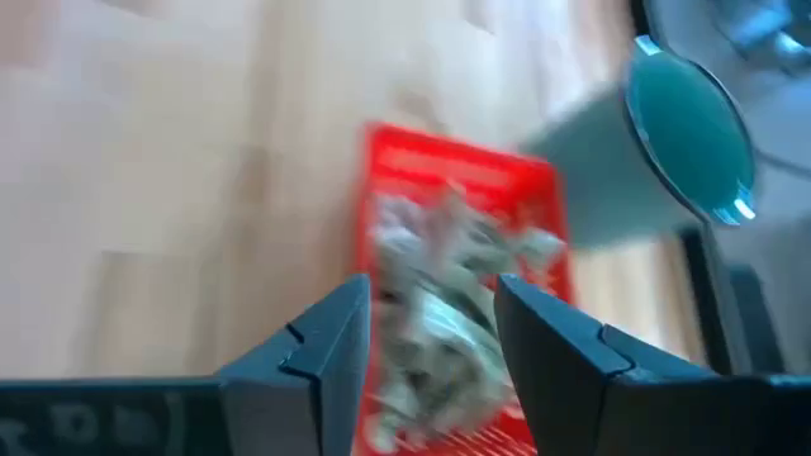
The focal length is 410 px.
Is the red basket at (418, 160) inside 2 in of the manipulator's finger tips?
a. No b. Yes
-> a
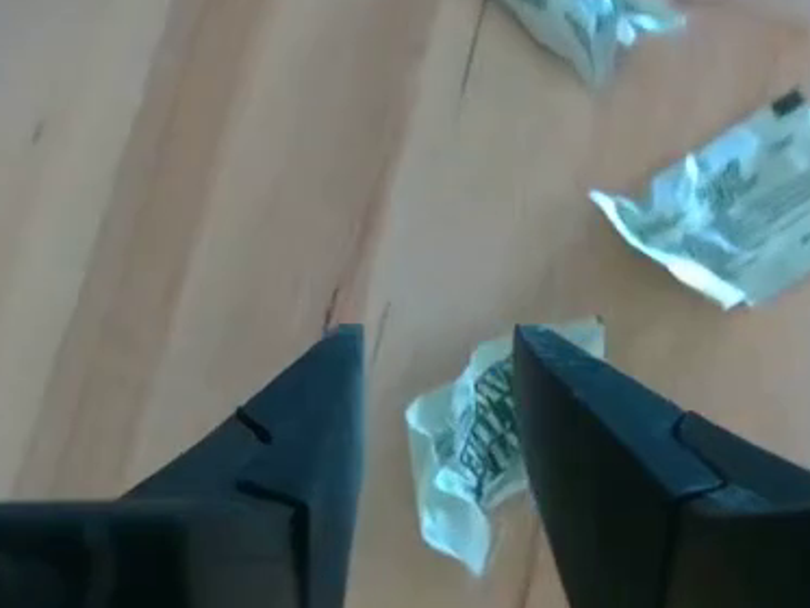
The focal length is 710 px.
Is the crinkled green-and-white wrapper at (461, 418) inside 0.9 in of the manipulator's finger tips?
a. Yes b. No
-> b
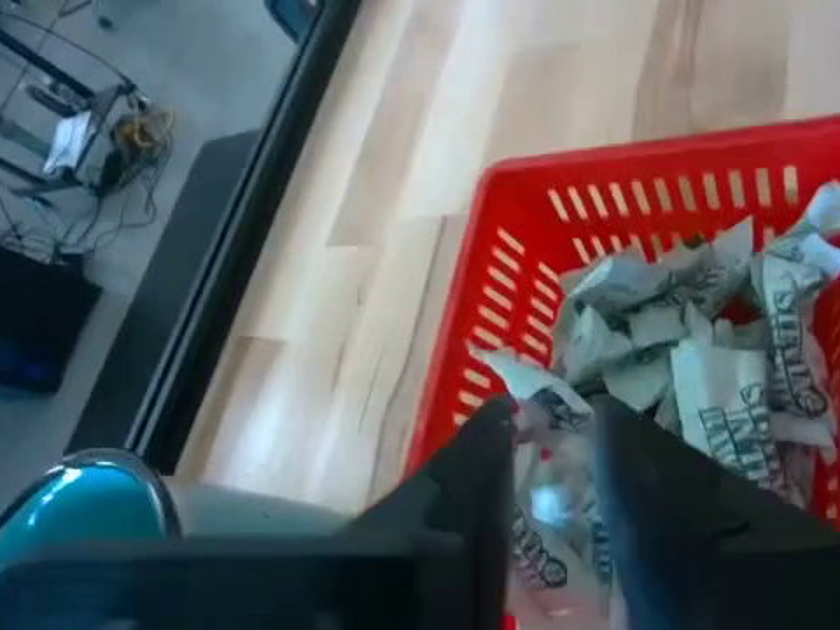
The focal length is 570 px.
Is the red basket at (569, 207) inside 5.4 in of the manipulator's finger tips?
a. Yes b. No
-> a
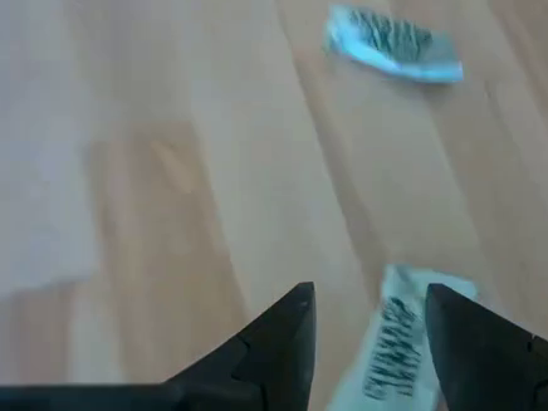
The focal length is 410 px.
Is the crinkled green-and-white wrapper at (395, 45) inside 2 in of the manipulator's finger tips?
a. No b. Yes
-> a
